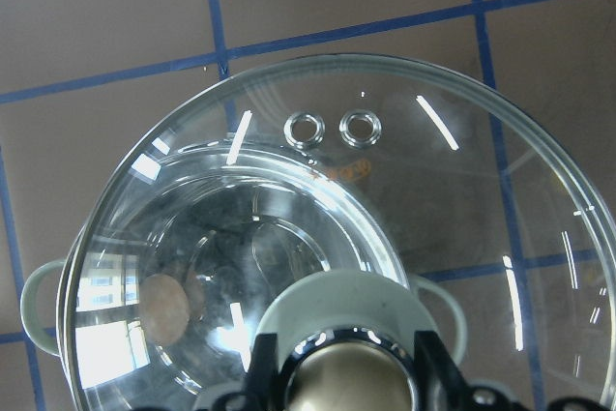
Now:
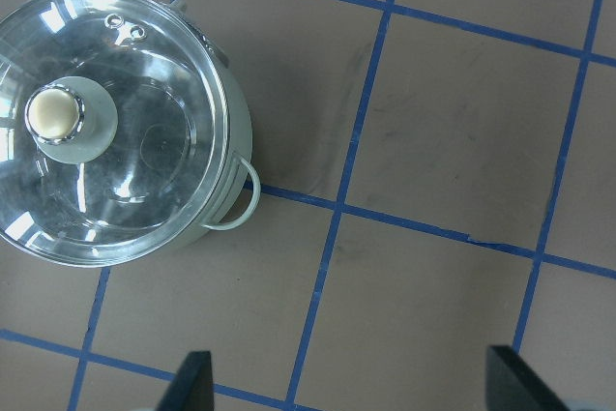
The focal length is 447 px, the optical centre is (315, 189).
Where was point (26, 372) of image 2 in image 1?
out of view
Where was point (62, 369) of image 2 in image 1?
out of view
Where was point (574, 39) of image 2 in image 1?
out of view
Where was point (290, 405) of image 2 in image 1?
out of view
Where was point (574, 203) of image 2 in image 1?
out of view
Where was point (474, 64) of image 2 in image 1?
[610, 30]
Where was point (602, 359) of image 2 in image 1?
out of view
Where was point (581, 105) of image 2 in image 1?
out of view
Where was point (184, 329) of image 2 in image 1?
out of view
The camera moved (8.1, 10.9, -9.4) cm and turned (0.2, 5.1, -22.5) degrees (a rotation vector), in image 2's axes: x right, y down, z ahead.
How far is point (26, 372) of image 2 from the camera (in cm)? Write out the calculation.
In image 1: out of view, so can't triangulate
Estimated depth ≈ 52.1 cm
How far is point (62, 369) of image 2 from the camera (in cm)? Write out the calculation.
In image 1: out of view, so can't triangulate
Estimated depth ≈ 52.1 cm
